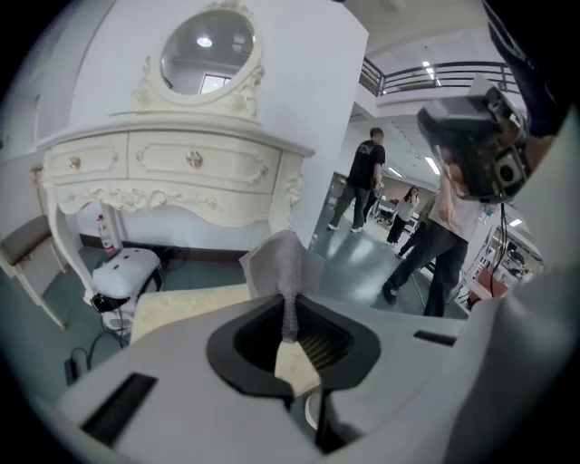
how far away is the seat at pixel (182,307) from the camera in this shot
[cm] 19.9 centimeters.
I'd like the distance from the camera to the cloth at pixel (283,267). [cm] 11.2 centimeters.
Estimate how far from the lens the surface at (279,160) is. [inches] 13.1 inches.
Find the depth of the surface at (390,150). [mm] 3647 millimeters.
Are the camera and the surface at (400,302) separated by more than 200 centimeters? No.
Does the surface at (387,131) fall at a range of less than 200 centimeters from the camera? No.
